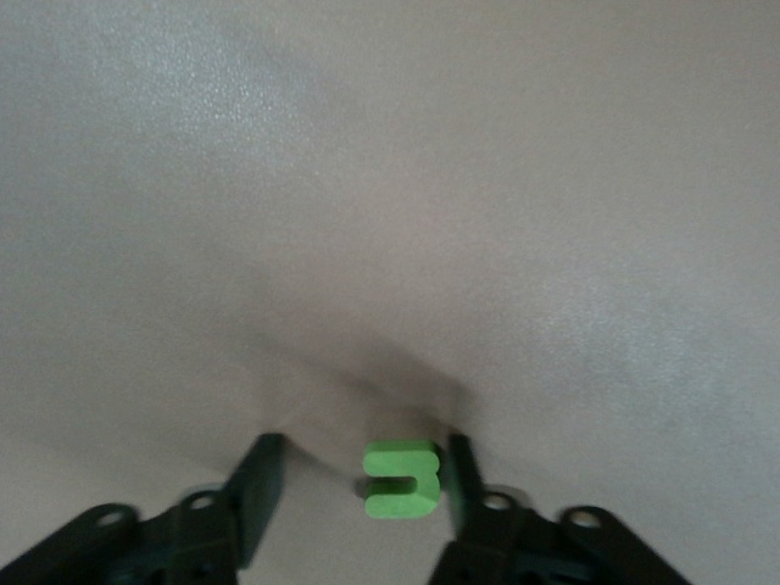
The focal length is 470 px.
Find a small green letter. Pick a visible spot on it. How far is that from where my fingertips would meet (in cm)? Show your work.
Where the fingertips would meet: pixel (364, 476), depth ≈ 16.4 cm
Small green letter: pixel (405, 490), depth ≈ 15.1 cm
Ahead = object depth - fingertip depth = 15.1 - 16.4 = -1.3 cm
Right of the fingertips ≈ 1.4 cm
Down from the fingertips ≈ 0.0 cm
Total distance = √(ahead² + right² + down²) = √((-1.3)² + 1.4² + 0.0²) = 1.9 cm
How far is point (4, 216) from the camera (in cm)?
14.1
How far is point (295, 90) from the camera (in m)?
0.135
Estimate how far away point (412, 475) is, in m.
0.150
